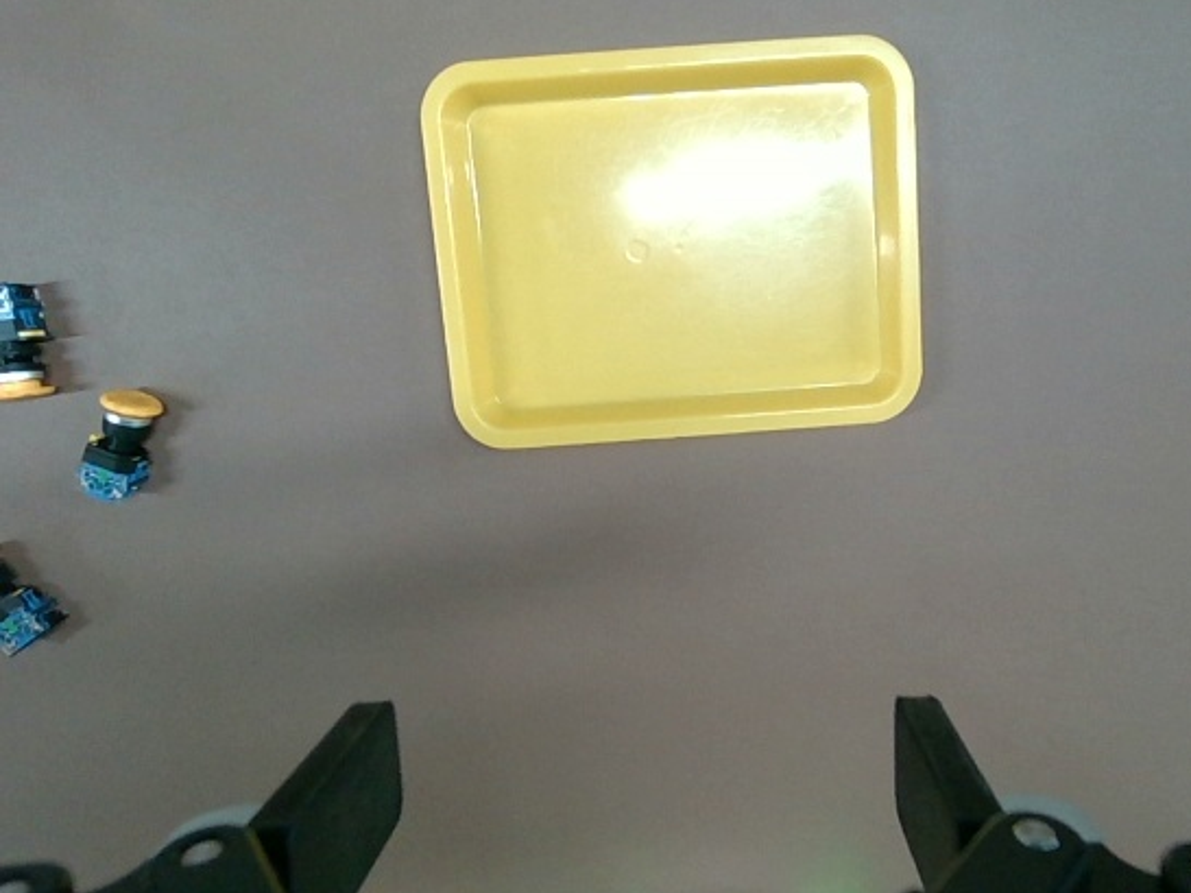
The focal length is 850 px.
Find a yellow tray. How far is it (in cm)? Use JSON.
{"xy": [677, 228], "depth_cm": 60.5}
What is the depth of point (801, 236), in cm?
60.7
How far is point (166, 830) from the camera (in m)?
0.677
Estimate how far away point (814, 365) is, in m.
0.623
